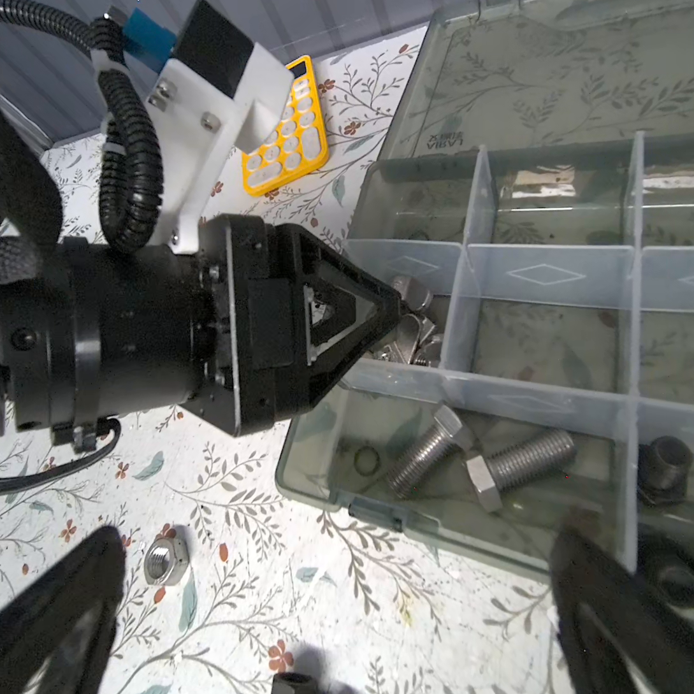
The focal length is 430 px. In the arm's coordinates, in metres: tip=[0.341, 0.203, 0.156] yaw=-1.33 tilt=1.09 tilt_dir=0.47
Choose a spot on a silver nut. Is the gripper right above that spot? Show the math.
Silver nut: at (164, 555)
Where the gripper would land: (454, 577)
Offset right in the picture: about -0.179 m
Offset up in the picture: about 0.016 m
Picture right, in the arm's axes = (cos(yaw), sin(yaw)) = (cos(-1.33), sin(-1.33)) = (0.238, -0.971)
Picture up, in the arm's axes = (-sin(yaw), cos(yaw)) = (0.971, 0.238)
Move = offset right * picture right + offset up * picture up = -0.179 * (0.238, -0.971) + 0.016 * (0.971, 0.238) = (-0.027, 0.178) m
Goal = tip + move = (0.341, 0.203) + (-0.027, 0.178) = (0.314, 0.381) m
Distance to move = sqrt((-0.027)^2 + 0.178^2) = 0.180 m
Lined up (within 0.02 m)? 0.180 >= 0.02, so no
